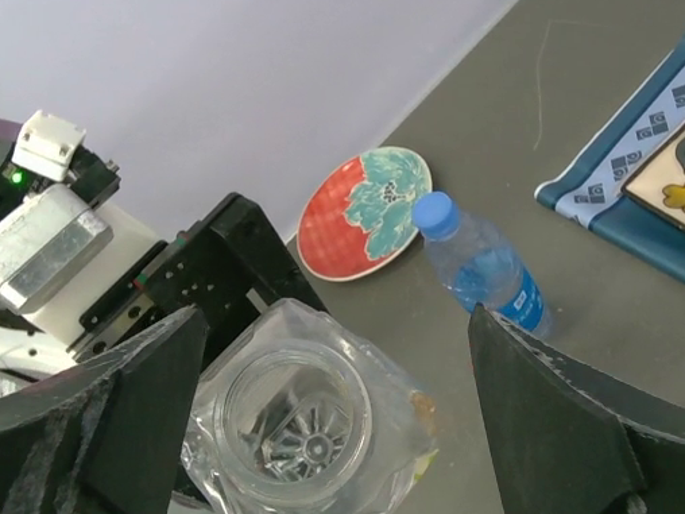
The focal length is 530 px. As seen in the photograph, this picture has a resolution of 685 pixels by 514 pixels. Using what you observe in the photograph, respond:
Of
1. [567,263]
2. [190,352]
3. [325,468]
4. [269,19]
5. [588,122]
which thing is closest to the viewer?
[190,352]

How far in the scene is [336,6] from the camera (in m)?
0.754

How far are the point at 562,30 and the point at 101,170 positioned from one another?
0.721m

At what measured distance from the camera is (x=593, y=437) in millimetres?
76

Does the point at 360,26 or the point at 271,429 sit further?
the point at 360,26

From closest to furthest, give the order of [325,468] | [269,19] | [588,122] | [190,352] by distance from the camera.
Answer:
[190,352]
[325,468]
[588,122]
[269,19]

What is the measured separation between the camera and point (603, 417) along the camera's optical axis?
77mm

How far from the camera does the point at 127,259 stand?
0.226 meters

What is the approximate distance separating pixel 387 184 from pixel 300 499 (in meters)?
0.621

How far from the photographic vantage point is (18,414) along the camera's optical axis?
76mm

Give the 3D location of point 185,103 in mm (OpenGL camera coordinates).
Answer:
(-216, 211, -723)

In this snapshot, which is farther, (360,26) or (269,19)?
(360,26)

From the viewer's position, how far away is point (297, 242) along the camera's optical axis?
78.5 centimetres

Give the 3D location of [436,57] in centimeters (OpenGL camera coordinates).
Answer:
(15.7, 33.4, -87.2)

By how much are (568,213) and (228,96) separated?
47.9cm

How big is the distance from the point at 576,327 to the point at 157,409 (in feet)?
1.570

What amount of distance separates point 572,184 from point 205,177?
1.664 feet

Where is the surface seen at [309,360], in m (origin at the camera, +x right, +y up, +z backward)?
(-0.011, -0.033, -0.170)

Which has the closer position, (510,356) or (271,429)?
(510,356)

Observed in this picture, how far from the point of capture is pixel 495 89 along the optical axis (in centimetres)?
73.8

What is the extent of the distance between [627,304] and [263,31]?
569 mm

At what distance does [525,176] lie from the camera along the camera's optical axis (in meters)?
0.632

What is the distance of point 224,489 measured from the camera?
169 mm
